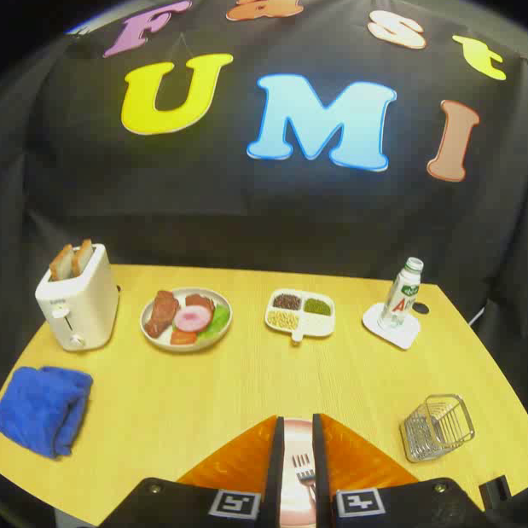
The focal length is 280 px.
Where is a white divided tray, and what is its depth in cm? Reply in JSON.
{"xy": [316, 324], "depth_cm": 62.1}
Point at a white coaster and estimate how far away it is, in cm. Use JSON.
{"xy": [399, 334], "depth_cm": 64.1}
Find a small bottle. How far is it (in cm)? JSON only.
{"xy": [407, 283], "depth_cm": 56.9}
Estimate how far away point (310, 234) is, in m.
0.749
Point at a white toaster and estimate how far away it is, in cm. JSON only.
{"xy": [77, 300], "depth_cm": 34.7}
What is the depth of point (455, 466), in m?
0.337
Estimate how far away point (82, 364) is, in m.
0.382
